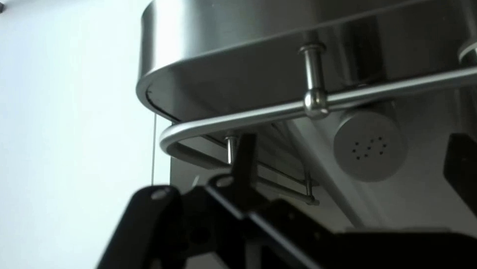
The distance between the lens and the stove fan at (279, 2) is 17.8 centimeters.
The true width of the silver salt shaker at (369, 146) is 3.5 centimeters.
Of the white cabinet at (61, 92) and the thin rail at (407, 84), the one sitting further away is the white cabinet.
